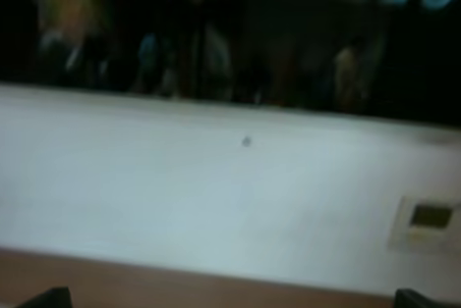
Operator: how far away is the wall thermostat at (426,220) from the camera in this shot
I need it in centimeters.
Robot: Roughly 70.0 cm
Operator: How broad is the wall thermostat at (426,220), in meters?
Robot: Roughly 0.125 m
